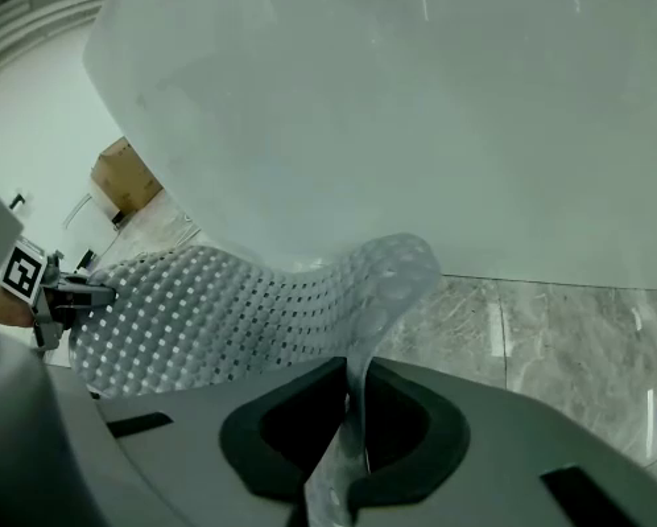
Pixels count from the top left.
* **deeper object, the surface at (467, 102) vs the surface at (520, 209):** The surface at (520, 209).
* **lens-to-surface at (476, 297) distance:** 26 centimetres.
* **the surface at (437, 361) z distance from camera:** 23 centimetres.
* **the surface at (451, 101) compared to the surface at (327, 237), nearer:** The surface at (451, 101).
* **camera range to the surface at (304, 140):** 19 centimetres.
